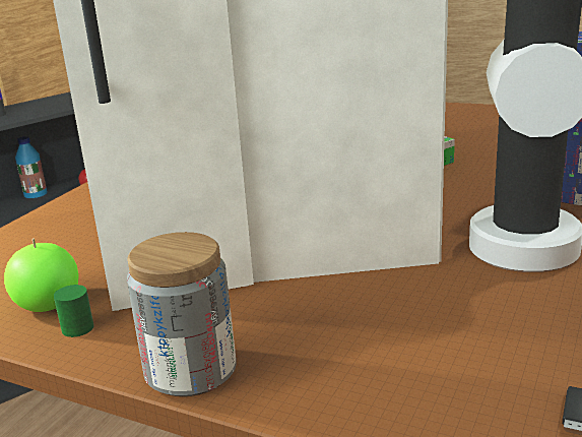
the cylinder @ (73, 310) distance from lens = 69.0 cm
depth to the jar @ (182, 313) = 56.5 cm
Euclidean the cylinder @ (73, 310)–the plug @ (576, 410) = 45.7 cm
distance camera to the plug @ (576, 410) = 55.3 cm
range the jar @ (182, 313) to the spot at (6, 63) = 224.6 cm
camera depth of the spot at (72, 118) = 197.2 cm
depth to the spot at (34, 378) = 66.3 cm
